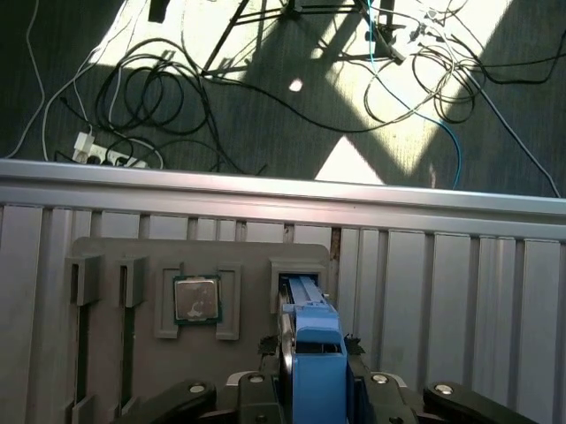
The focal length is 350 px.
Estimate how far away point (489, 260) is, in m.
0.29
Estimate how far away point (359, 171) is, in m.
1.13
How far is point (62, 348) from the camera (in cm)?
28.0
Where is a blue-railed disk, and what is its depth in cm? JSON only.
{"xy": [309, 328], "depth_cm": 13.2}
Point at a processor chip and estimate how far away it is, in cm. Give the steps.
Position in the image: (197, 299)
Edges: (173, 299), (219, 299)
Size in the image = 219 - 173 = 46 px
Real size: about 3.5 cm
Distance = focal length * real size / size in the image = 350 * 3.5 / 46 = 26.6 cm
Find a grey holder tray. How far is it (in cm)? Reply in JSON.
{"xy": [177, 370], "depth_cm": 27.8}
